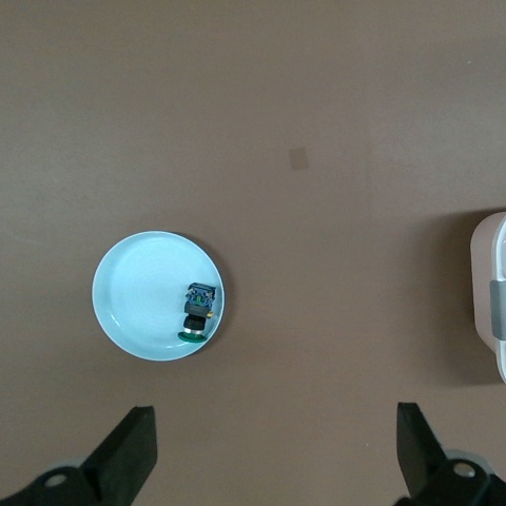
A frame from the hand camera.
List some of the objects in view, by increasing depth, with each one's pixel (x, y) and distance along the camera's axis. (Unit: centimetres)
- small toy figure: [200, 297], 56.0 cm
- light blue plate: [139, 288], 58.4 cm

